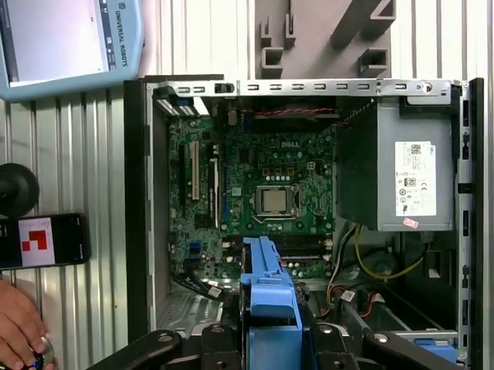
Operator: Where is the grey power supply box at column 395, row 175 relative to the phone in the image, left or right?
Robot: Right
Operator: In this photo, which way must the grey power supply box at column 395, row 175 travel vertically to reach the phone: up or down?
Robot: Down
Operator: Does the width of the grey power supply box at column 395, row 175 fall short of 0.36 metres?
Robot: Yes
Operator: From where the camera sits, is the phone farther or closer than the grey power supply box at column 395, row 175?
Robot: Farther
